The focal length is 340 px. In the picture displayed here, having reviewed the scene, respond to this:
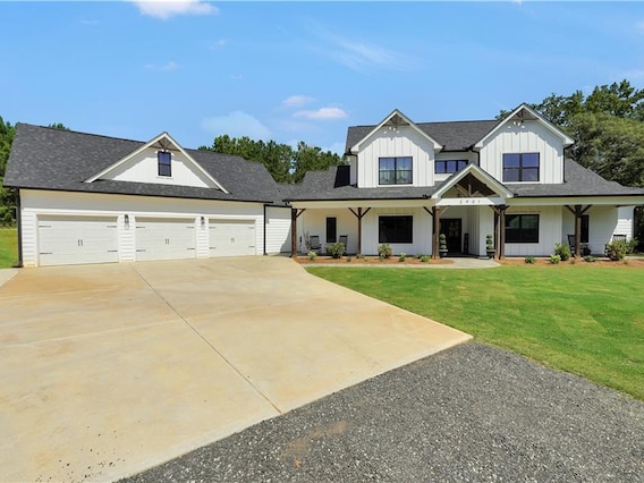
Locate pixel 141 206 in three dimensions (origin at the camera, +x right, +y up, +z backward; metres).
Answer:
(-8.70, 1.67, -16.39)

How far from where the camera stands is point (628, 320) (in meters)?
6.49

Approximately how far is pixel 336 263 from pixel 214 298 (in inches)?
327

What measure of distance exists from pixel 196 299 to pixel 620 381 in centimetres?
782

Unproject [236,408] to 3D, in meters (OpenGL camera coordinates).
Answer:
(-0.86, -1.67, -3.40)

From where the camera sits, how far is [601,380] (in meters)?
4.07

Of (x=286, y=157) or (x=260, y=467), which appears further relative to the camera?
(x=286, y=157)

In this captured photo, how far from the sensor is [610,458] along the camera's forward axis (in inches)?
108

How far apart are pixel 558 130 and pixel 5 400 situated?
21990mm

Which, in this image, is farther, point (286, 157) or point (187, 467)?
point (286, 157)

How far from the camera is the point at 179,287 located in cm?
982

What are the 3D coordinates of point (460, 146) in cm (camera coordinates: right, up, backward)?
(785, 536, -1902)

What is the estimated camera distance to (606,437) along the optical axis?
9.89 feet

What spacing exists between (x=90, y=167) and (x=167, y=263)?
6181 millimetres

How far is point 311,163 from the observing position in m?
50.6

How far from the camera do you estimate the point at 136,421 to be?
10.4 ft

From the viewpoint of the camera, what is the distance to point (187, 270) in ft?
43.8

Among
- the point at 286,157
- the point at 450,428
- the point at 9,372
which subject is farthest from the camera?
the point at 286,157

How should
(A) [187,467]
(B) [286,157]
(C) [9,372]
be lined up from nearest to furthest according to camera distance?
(A) [187,467]
(C) [9,372]
(B) [286,157]

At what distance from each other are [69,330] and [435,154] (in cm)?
1836

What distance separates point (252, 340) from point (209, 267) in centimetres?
983

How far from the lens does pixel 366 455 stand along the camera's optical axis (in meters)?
2.75

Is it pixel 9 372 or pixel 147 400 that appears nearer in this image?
pixel 147 400
